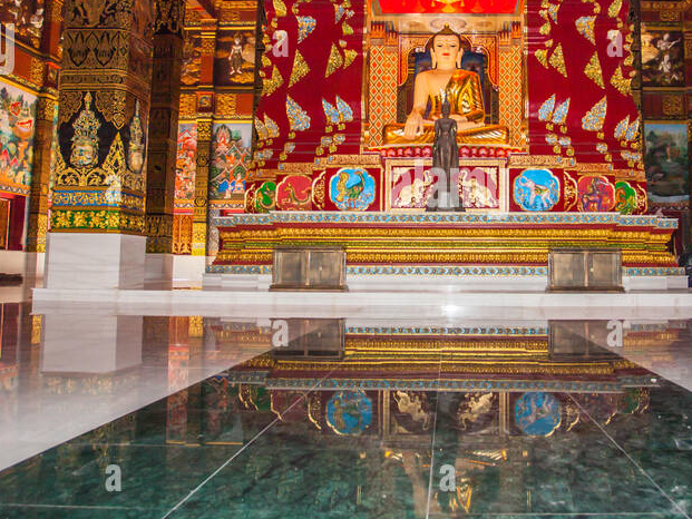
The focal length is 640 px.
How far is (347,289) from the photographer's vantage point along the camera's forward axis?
8606mm

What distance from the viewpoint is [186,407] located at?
2.57 m

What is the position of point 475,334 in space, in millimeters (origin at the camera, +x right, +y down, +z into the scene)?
(1034, 588, 4931)

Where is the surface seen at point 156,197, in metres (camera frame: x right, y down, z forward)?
(-4.72, -1.62, 17.47)

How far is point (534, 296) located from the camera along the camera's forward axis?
286 inches

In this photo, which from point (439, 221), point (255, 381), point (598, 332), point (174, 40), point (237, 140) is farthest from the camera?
point (237, 140)

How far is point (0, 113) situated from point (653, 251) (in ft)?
54.0

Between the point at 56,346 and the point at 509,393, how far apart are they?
304 centimetres

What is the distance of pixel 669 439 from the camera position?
190 cm

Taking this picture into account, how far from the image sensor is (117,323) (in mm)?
5994

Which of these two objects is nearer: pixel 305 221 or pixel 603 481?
pixel 603 481

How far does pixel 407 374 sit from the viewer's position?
314 centimetres

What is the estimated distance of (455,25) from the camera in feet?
41.4

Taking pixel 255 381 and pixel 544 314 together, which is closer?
pixel 255 381

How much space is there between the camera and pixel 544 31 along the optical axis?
39.4ft

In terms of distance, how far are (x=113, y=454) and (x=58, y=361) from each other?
2.00 m

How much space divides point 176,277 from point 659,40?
16746 millimetres

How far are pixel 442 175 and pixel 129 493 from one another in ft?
28.9

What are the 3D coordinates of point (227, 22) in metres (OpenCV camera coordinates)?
(-3.66, -7.70, 21.39)

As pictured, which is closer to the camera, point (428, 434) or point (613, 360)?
point (428, 434)

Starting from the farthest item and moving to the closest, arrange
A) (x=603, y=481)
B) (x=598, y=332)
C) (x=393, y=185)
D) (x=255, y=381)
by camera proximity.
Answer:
(x=393, y=185), (x=598, y=332), (x=255, y=381), (x=603, y=481)

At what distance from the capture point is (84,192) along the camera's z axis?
9147 mm

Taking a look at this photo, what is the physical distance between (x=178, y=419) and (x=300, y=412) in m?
0.41
